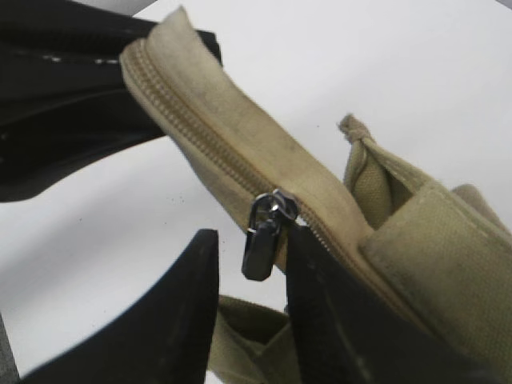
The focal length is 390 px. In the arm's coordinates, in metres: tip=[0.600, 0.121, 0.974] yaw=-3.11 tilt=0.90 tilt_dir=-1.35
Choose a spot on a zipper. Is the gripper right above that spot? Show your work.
Zipper: at (201, 144)
Where the gripper would land: (254, 259)
Offset right in the image ≈ -0.006 m
Offset up in the image ≈ 0.023 m
Image right, in the arm's axes = (cos(yaw), sin(yaw)) = (cos(-3.11), sin(-3.11)) = (-1.000, -0.032)
Image up, in the arm's axes = (-sin(yaw), cos(yaw)) = (0.032, -1.000)
Move = offset right × image right + offset up × image up = -0.006 × (-1.000, -0.032) + 0.023 × (0.032, -1.000) = (0.007, -0.023) m
Goal = tip + move = (0.600, 0.121) + (0.007, -0.023) = (0.607, 0.098) m
Distance to move = √(0.007² + (-0.023)²) = 0.024 m
Lined up (within 0.02 m)? 0.024 ≥ 0.02, so no
